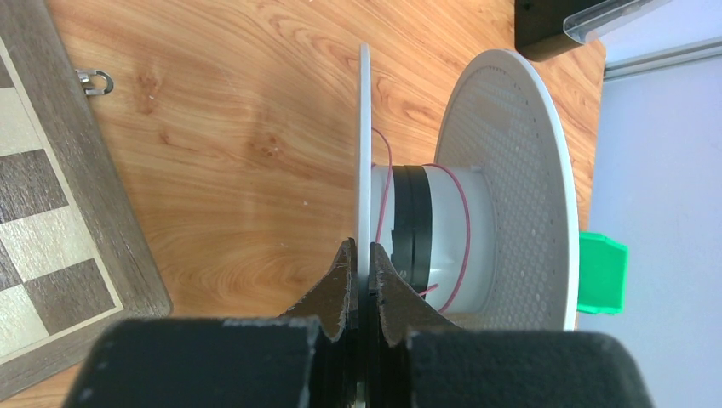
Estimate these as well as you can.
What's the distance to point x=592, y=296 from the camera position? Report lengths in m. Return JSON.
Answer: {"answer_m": 0.669}
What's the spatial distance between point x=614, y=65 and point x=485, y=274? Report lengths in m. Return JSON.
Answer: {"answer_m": 0.881}
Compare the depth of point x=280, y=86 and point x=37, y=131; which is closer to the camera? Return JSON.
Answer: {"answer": "point x=37, y=131"}
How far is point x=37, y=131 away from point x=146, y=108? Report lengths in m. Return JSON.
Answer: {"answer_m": 0.062}
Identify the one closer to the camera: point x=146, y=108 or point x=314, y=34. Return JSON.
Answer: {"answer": "point x=146, y=108"}
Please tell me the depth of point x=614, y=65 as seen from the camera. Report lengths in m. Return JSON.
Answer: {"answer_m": 0.812}
